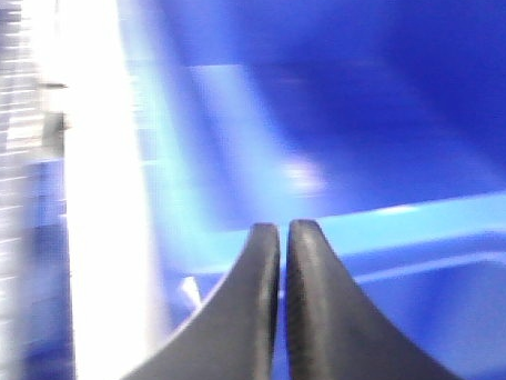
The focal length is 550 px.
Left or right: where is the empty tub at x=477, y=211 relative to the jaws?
Right
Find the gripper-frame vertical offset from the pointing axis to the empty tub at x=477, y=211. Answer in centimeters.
Down by 2.7cm
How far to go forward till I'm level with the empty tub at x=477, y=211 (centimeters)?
6.3cm
